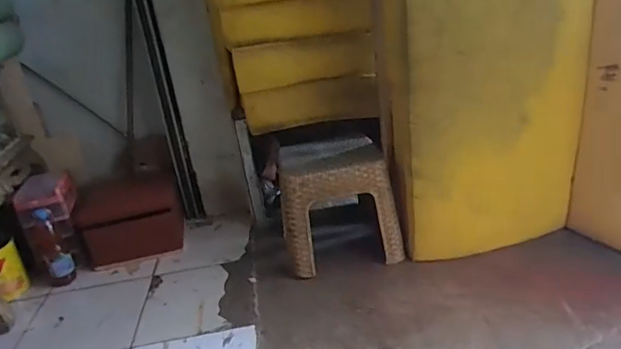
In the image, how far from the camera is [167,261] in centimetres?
138.1

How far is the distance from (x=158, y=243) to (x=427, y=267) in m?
0.833

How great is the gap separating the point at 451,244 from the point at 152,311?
792 mm

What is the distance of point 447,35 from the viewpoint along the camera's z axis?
3.306 feet

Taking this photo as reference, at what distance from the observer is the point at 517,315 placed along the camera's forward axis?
100.7 centimetres

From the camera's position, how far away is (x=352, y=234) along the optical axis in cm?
156.9

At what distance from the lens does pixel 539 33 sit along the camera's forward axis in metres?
1.042

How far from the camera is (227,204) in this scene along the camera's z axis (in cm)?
159.5

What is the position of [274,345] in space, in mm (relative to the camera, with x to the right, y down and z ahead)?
(-80, 383, 1036)

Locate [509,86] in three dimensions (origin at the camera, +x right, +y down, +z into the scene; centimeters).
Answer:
(46.3, -20.4, 107.8)

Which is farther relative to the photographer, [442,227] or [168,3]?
[168,3]

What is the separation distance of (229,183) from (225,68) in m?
0.420

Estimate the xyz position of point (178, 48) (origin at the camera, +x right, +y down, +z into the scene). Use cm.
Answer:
(-41.6, -39.8, 146.3)

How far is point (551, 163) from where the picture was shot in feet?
3.817

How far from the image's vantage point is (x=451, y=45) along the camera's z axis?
1.019 m

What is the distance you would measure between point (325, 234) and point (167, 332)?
0.618m

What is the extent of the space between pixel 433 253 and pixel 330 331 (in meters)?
0.361

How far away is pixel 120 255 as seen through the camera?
1.396 m

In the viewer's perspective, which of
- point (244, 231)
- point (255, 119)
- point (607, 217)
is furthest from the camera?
point (244, 231)

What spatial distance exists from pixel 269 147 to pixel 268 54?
1.113 ft

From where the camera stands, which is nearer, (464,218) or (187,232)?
(464,218)

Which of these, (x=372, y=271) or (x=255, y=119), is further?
(x=255, y=119)

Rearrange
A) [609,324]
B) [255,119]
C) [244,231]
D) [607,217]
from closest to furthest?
[609,324] < [607,217] < [255,119] < [244,231]
